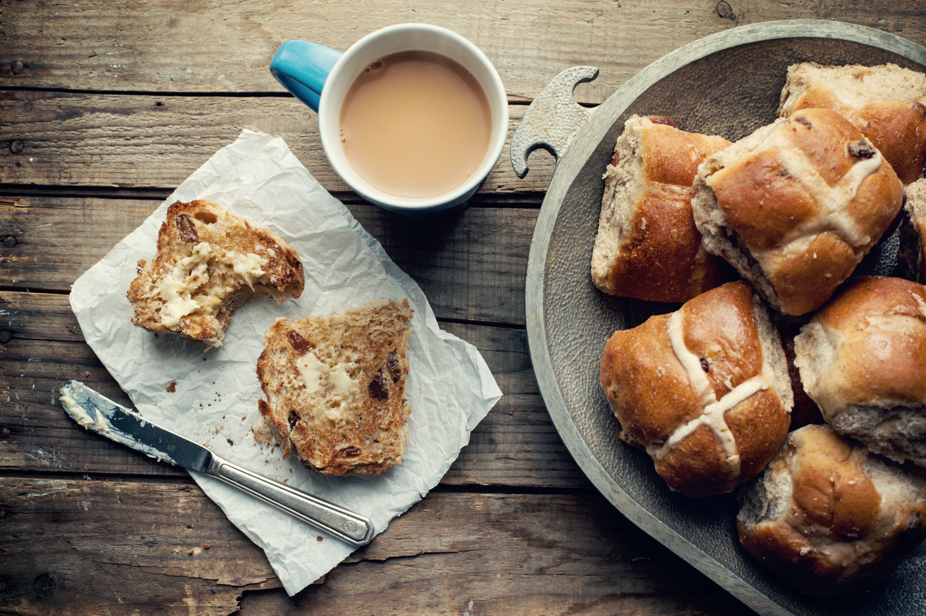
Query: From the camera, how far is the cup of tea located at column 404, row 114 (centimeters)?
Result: That's 29.9 centimeters.
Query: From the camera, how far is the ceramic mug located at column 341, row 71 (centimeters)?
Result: That's 28.0 centimeters.
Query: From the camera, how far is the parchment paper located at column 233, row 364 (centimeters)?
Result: That's 34.5 centimeters.
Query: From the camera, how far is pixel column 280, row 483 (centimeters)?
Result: That's 34.1 centimeters.
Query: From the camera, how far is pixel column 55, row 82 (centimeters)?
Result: That's 35.6 centimeters.
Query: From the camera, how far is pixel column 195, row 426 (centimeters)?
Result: That's 34.4 centimeters.
